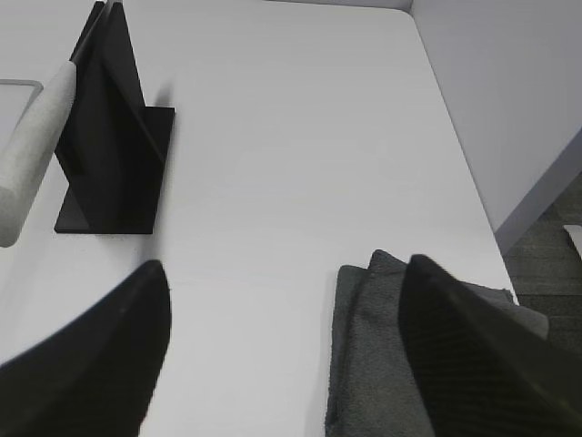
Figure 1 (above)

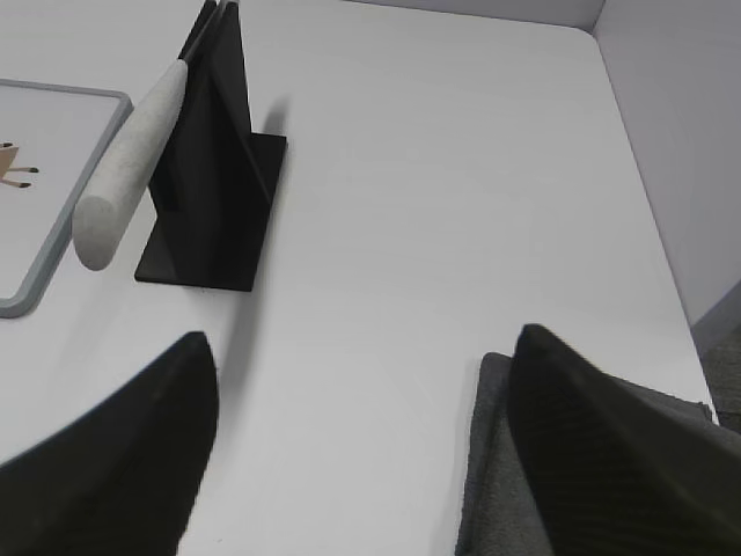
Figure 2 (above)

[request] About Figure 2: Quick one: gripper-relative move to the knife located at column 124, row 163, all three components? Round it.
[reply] left 10 centimeters / up 1 centimeter / forward 15 centimeters
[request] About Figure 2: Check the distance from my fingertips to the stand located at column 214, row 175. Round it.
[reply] around 28 centimeters
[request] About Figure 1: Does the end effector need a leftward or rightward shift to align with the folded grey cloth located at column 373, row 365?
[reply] right
